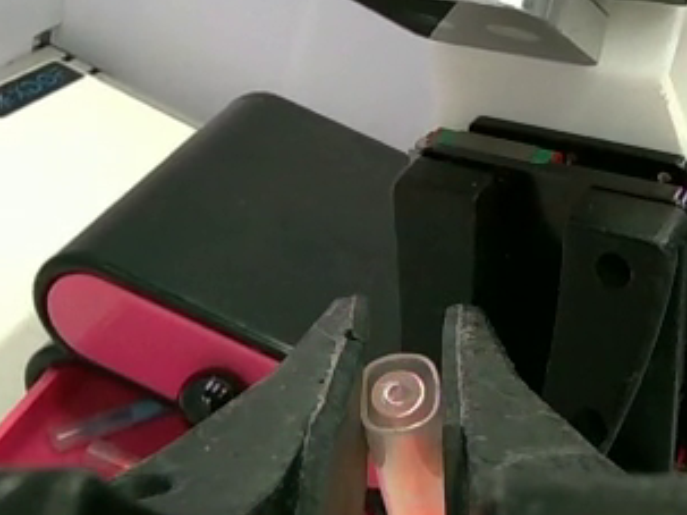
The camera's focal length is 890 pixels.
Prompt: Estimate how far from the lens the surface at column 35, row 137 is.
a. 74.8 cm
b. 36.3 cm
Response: a

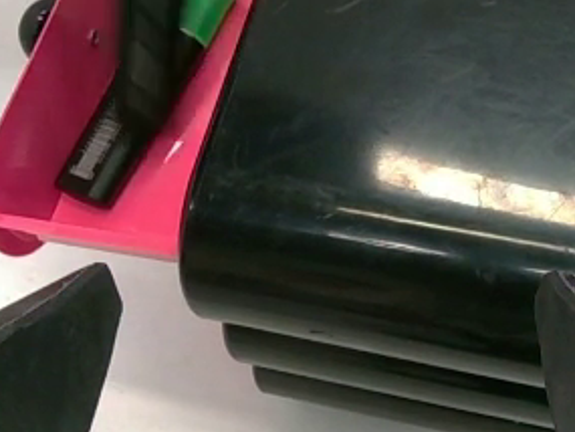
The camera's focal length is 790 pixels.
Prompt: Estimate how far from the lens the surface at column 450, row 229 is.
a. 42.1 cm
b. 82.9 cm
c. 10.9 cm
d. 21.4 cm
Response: d

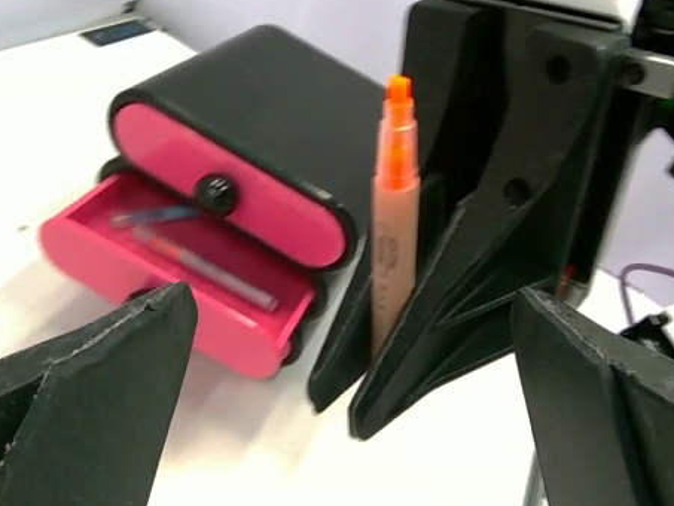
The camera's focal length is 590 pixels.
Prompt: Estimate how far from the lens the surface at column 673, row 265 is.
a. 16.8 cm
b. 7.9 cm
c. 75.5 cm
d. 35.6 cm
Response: c

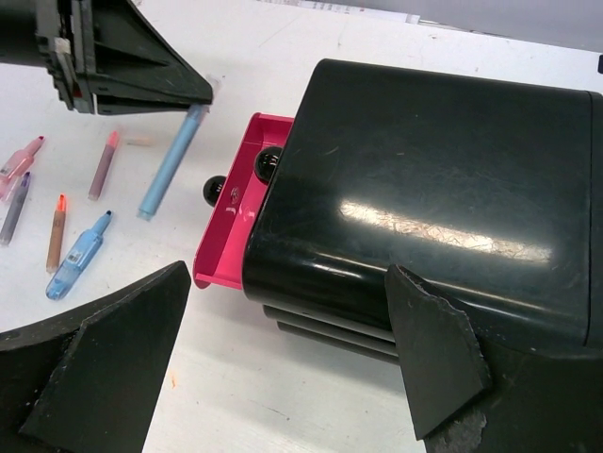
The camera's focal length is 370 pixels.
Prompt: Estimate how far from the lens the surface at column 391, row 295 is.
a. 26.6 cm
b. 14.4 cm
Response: b

